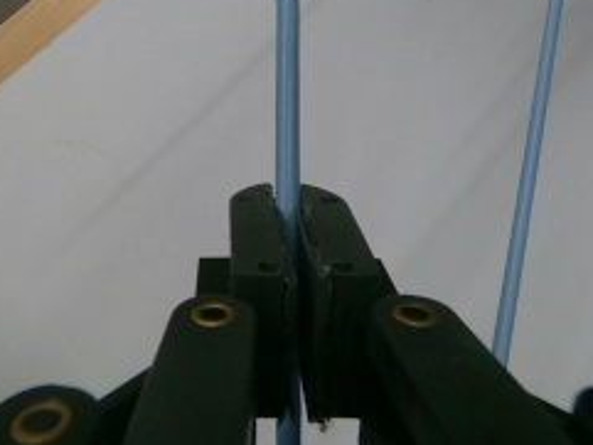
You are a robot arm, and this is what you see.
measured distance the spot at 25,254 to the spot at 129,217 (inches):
2.7
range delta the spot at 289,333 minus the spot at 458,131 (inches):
-9.0
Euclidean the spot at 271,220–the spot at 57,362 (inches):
9.2
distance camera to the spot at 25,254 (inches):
12.3
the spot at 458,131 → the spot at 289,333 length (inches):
10.0
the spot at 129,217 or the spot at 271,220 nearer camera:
spot at 271,220
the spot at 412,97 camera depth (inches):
12.8
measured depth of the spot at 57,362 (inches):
11.0
